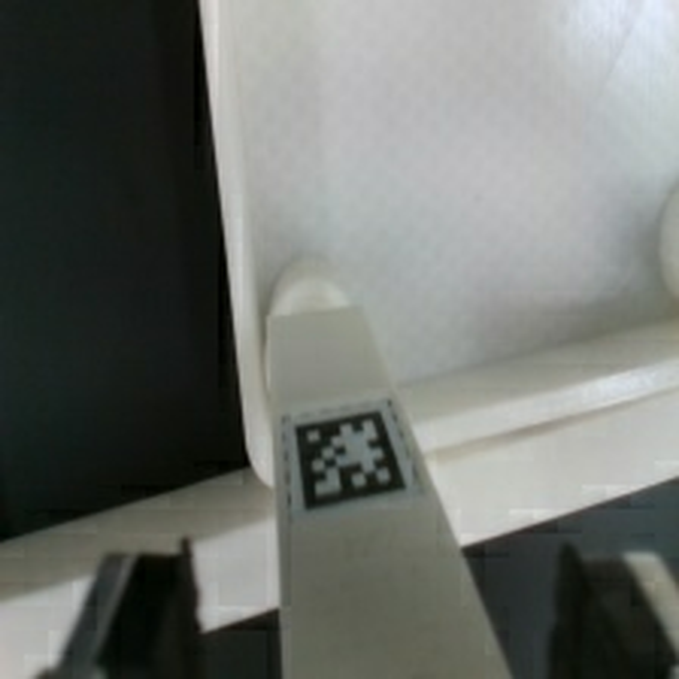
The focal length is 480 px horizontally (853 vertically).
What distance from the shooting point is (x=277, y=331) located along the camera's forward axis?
0.14 meters

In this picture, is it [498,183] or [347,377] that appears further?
[498,183]

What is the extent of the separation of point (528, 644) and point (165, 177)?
0.19 meters

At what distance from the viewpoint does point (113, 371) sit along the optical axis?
18.3 centimetres

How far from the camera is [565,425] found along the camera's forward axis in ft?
0.58

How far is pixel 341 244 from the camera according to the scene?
184 mm

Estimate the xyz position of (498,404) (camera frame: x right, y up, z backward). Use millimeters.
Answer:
(56, -14, -175)

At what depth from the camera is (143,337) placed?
18.2 centimetres

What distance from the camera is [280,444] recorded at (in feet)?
0.34

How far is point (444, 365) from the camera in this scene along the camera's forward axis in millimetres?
196

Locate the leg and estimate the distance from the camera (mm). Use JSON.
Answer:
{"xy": [344, 456], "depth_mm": 99}

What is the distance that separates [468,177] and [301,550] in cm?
12.9

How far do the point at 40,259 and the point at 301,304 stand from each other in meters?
0.10

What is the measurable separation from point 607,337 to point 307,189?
0.418ft

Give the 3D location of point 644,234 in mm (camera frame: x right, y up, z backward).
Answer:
(123, 23, -196)

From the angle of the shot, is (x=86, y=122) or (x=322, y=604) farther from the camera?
(x=86, y=122)

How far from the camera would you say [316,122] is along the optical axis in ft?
0.58

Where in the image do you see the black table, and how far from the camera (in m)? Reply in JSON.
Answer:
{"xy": [107, 244], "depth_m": 0.176}

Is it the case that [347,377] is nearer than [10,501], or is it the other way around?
[347,377]

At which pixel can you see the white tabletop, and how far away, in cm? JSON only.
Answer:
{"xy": [425, 183], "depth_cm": 18.4}
